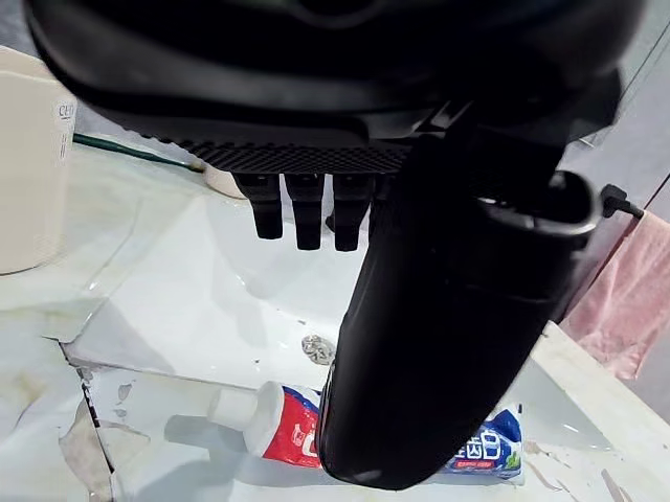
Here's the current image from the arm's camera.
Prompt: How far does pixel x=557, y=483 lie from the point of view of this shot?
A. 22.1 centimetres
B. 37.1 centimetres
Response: A

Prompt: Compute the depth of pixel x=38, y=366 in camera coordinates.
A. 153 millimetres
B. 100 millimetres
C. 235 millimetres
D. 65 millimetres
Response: A

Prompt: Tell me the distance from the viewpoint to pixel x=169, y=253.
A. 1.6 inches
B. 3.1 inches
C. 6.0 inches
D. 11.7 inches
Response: D

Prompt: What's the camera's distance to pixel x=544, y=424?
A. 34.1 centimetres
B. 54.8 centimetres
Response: A

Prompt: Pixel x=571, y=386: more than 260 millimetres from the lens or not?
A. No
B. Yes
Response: B

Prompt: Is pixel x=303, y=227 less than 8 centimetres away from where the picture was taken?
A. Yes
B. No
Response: B

